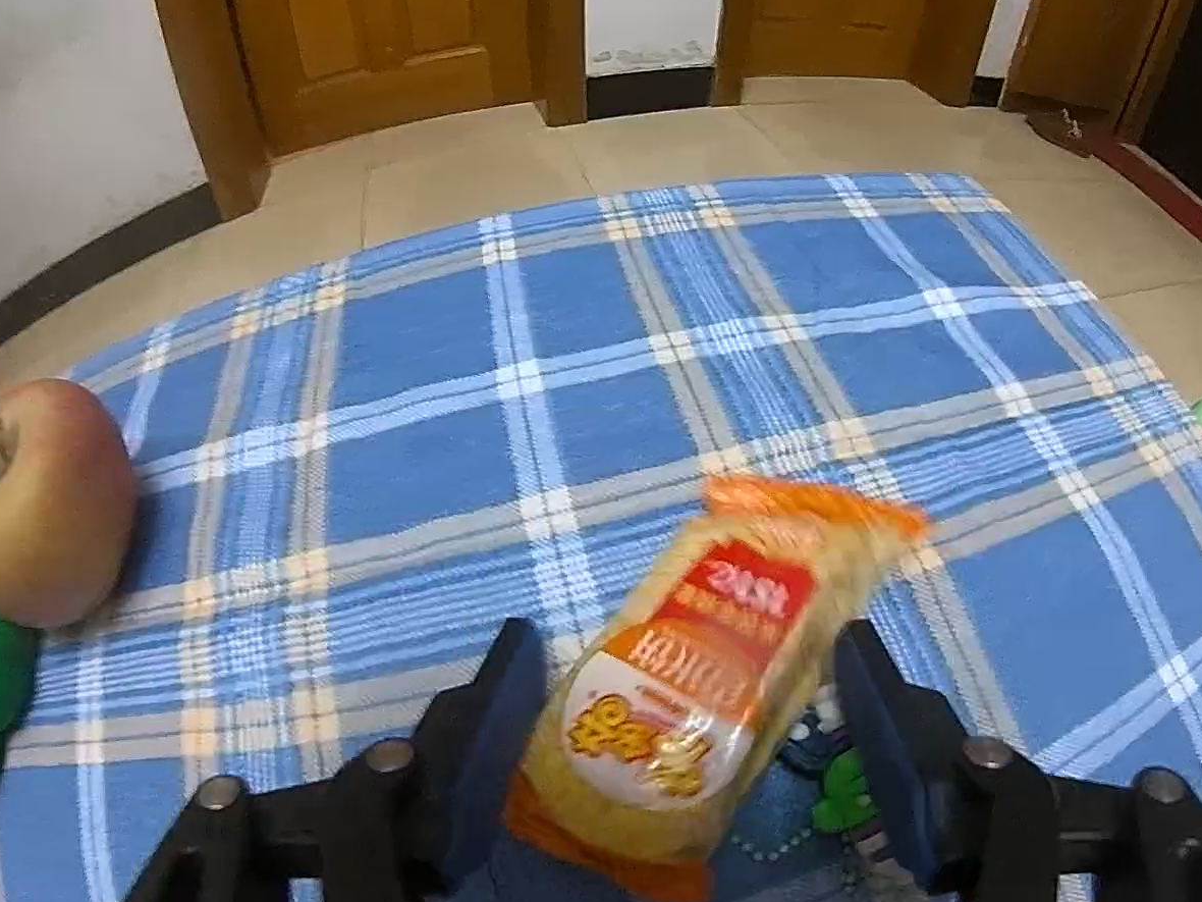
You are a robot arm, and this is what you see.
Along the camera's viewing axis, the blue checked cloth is 0.160 m out.
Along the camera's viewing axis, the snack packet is 0.100 m out.
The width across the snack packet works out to 0.041 m.
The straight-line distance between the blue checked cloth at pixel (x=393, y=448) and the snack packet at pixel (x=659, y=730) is 0.111 m.
